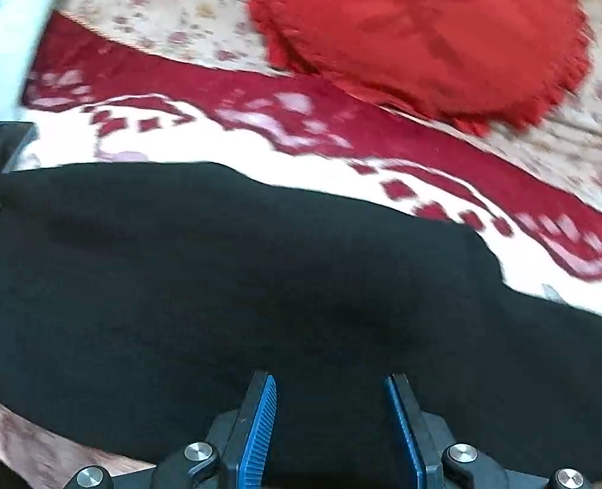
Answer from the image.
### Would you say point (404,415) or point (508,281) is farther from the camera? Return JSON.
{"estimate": "point (508,281)"}

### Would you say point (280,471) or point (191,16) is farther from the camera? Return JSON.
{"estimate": "point (191,16)"}

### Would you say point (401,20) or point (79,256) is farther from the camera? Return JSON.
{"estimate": "point (401,20)"}

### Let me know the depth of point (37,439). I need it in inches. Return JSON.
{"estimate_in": 5.3}

